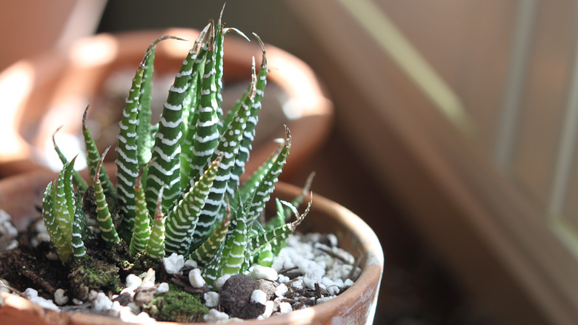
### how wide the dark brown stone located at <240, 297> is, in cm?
1.1 cm.

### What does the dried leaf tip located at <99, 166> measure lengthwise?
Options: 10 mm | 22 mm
10 mm

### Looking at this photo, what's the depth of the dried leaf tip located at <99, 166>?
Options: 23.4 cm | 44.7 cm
23.4 cm

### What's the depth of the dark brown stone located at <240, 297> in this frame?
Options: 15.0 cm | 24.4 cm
24.4 cm

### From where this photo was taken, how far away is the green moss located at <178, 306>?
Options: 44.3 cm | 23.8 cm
23.8 cm

